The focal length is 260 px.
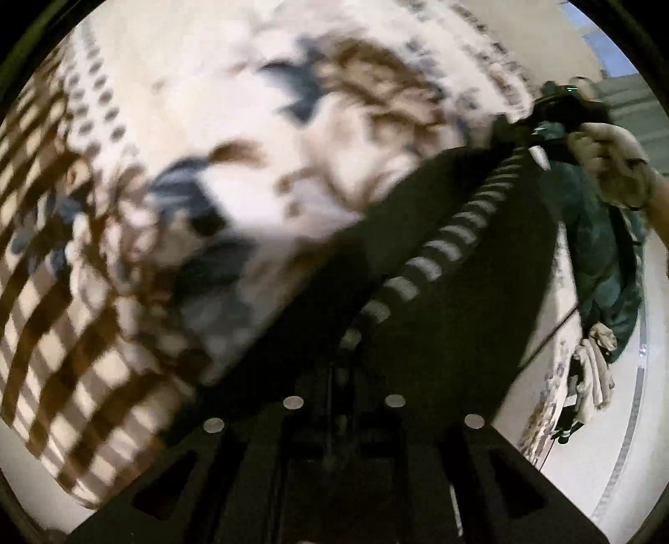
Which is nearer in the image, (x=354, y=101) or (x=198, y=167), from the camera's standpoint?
(x=198, y=167)

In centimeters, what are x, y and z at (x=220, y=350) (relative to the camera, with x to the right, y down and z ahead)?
(-5.5, 3.1, 10.9)

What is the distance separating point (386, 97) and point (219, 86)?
13.7cm

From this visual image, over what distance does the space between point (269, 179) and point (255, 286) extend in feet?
0.189

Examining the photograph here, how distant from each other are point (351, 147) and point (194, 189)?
102 mm

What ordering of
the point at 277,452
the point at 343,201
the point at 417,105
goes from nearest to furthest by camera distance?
the point at 277,452
the point at 343,201
the point at 417,105

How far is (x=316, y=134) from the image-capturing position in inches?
5.56

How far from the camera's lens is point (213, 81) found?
0.110 m

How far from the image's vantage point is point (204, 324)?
0.349ft

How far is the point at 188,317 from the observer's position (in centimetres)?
10.3

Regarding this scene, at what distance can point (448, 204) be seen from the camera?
6.88 inches

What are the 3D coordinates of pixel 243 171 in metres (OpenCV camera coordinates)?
(-0.050, -0.060, 0.119)

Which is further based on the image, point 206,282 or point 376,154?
point 376,154

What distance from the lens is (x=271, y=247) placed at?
125 millimetres

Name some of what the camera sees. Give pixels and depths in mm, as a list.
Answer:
- dark garment (439,293): 151 mm

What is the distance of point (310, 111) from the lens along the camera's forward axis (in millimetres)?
140

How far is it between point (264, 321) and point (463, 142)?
0.847 ft

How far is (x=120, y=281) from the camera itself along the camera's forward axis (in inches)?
3.43
